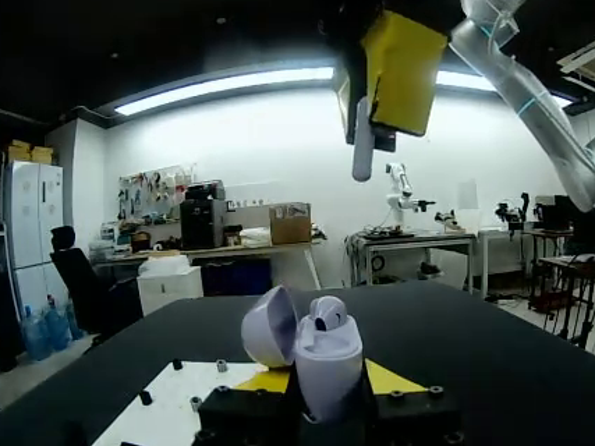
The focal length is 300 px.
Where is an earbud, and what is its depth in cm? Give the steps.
Pixel: (328, 308)
Edges: (311, 318), (345, 307)
Size in the image = √((345 - 311)² + (318 - 307)²) = 36 px
Actual size ≈ 1.4 cm
Depth = focal length × actual size / size in the image = 300 × 1.4 / 36 = 11.7 cm
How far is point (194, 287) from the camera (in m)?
2.133
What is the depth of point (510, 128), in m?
3.091
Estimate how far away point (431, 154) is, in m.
3.080
